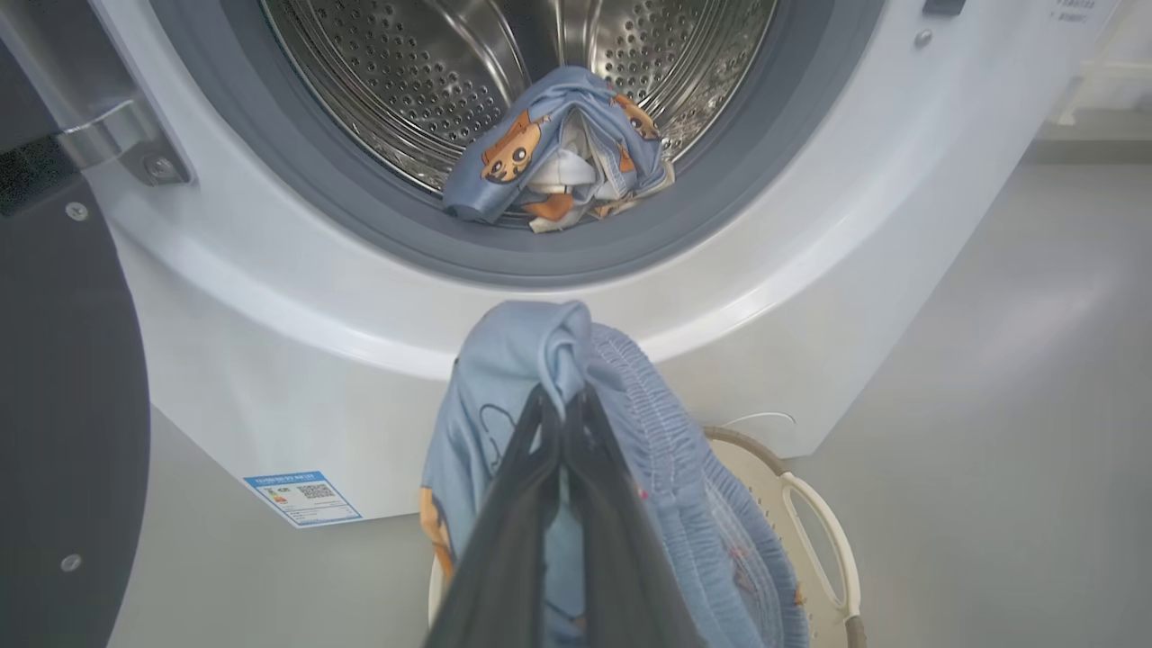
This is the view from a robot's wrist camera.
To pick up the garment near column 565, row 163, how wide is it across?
about 8.6 cm

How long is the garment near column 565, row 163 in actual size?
about 14.7 cm

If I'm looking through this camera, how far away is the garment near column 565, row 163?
about 28.9 cm

